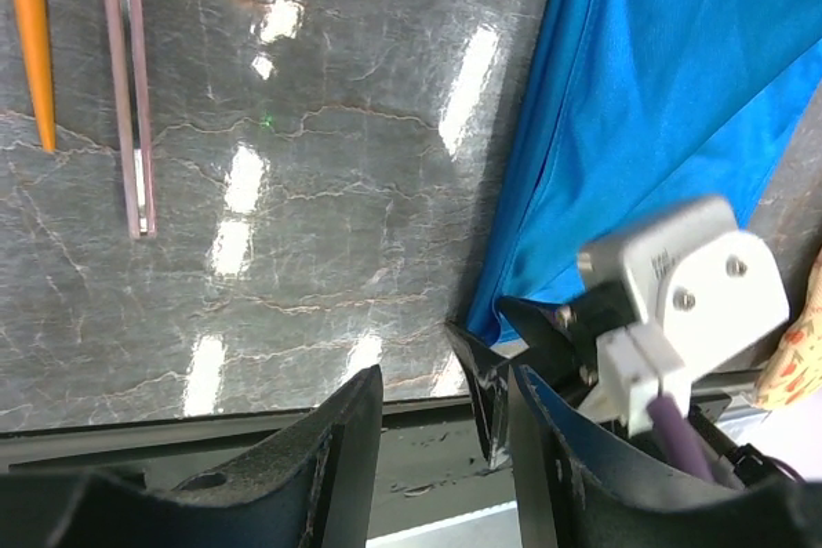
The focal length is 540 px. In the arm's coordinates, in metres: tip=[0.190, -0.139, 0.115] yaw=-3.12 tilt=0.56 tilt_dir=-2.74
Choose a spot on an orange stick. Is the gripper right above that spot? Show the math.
Orange stick: pixel (42, 73)
Spot straight below the gripper: (311, 211)
Offset right in the picture ~ -0.070 m
Offset up in the picture ~ 0.067 m
Picture right, in the arm's axes = (cos(yaw), sin(yaw)) = (cos(-3.12), sin(-3.12)) = (-1.000, -0.022)
Picture up, in the arm's axes = (-sin(yaw), cos(yaw)) = (0.022, -1.000)
Move = offset right * picture right + offset up * picture up = -0.070 * (-1.000, -0.022) + 0.067 * (0.022, -1.000) = (0.071, -0.065) m
Goal = tip + move = (0.190, -0.139) + (0.071, -0.065) = (0.261, -0.204) m
Length of the move = sqrt(0.071**2 + (-0.065)**2) = 0.096 m
Lined up (within 0.02 m)? 0.096 >= 0.02, so no
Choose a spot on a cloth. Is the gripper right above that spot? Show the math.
Cloth: pixel (672, 87)
Spot straight below the gripper: (311, 211)
Offset right in the picture ~ 0.195 m
Offset up in the picture ~ 0.022 m
Picture right, in the arm's axes = (cos(yaw), sin(yaw)) = (cos(-3.12), sin(-3.12)) = (-1.000, -0.022)
Picture up, in the arm's axes = (-sin(yaw), cos(yaw)) = (0.022, -1.000)
Move = offset right * picture right + offset up * picture up = 0.195 * (-1.000, -0.022) + 0.022 * (0.022, -1.000) = (-0.195, -0.026) m
Goal = tip + move = (0.190, -0.139) + (-0.195, -0.026) = (-0.005, -0.165) m
Length of the move = sqrt((-0.195)**2 + (-0.026)**2) = 0.197 m
Lined up (within 0.02 m)? 0.197 >= 0.02, so no
